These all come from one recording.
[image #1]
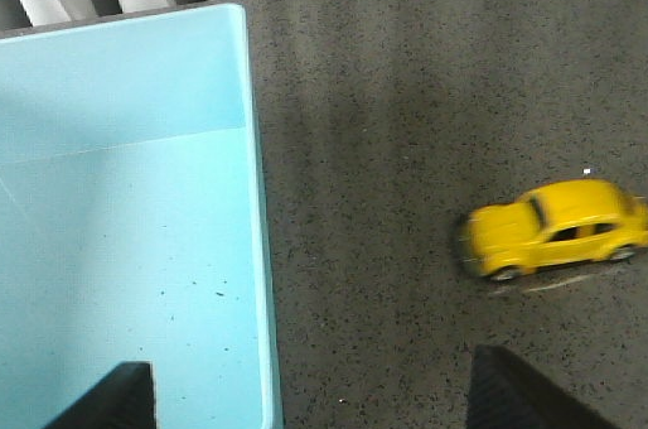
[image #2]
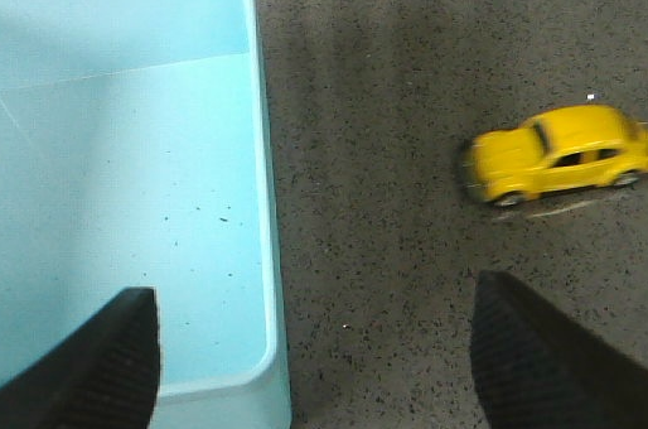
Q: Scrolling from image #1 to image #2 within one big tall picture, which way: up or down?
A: Down.
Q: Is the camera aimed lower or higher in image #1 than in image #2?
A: Higher.
